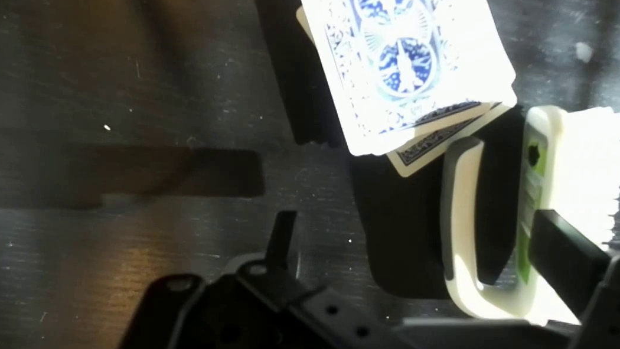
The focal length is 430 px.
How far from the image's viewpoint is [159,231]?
0.206m

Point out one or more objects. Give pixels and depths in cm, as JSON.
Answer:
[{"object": "brush", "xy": [536, 165], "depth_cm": 19.0}]

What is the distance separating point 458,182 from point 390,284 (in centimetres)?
6.4

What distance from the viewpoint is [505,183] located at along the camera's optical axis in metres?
0.212

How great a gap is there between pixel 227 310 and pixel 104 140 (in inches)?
4.54

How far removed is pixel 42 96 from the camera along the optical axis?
0.611ft

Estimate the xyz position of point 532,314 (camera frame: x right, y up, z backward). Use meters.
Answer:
(0.107, -0.067, -0.202)

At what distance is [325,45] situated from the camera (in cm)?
18.1

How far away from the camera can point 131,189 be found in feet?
0.656

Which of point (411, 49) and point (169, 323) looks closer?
point (169, 323)

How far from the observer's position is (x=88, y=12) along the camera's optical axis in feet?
0.585

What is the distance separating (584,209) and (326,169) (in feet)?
0.382

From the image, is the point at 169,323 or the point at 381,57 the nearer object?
the point at 169,323

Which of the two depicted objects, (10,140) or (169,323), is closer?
(169,323)

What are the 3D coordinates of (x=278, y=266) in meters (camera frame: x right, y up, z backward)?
(-0.008, -0.025, -0.119)

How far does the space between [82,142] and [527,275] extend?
0.213m

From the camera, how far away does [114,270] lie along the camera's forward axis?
210 mm

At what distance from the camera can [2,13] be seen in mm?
176
